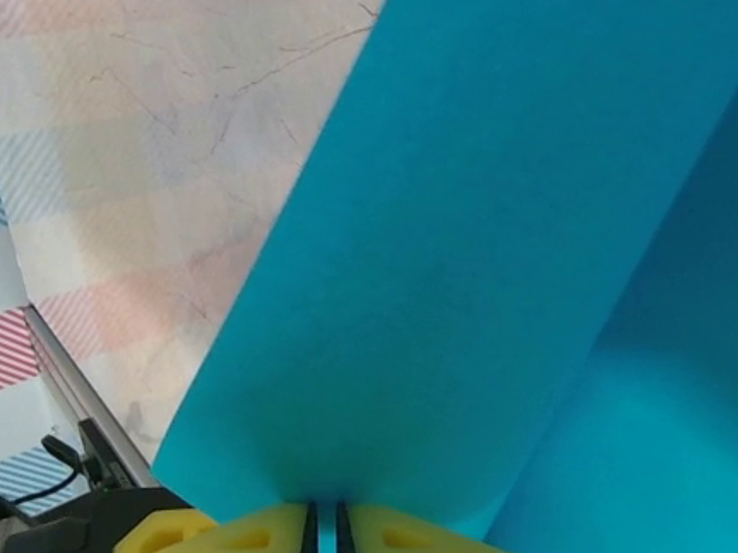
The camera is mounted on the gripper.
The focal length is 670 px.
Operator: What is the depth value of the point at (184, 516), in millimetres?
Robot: 151 mm
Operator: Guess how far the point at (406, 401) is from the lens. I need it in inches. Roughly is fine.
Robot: 3 in
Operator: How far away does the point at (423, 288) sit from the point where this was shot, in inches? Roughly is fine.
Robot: 3 in
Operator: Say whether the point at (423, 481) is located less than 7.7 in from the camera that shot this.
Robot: Yes
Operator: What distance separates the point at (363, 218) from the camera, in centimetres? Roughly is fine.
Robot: 8 cm
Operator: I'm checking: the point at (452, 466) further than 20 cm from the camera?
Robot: No
